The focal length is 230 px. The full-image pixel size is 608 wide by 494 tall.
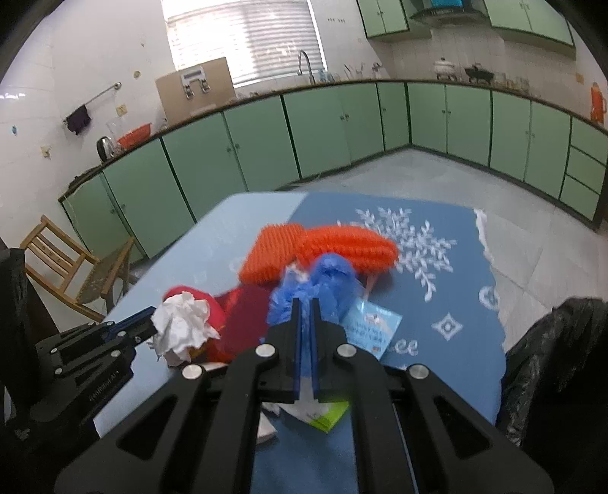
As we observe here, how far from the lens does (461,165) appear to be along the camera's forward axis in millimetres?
1617

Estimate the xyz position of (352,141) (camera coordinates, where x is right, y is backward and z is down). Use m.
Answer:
(0.388, -1.761, -0.883)

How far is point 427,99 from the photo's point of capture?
63.26 inches

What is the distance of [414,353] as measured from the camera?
0.589ft

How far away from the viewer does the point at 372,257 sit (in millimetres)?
227

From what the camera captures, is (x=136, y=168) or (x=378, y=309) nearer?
(x=378, y=309)

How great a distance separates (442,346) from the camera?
17.4cm

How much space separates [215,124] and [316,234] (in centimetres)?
139.2

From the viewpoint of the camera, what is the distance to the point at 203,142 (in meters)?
1.267

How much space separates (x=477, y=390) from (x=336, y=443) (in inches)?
4.93

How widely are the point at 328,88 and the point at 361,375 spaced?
1.850 metres

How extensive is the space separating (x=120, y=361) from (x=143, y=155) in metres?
1.455

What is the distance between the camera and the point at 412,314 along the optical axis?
21.3cm

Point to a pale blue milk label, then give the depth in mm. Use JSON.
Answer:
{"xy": [370, 328], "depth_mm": 182}

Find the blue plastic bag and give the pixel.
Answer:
(326, 281)

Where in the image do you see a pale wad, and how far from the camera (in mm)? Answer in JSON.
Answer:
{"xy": [182, 326], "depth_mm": 155}

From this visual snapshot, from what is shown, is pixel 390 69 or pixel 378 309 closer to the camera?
pixel 378 309

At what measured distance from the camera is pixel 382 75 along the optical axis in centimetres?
202.8

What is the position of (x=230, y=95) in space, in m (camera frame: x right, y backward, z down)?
(-0.534, -1.346, -1.101)

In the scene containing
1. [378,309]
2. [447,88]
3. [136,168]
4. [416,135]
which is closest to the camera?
[378,309]
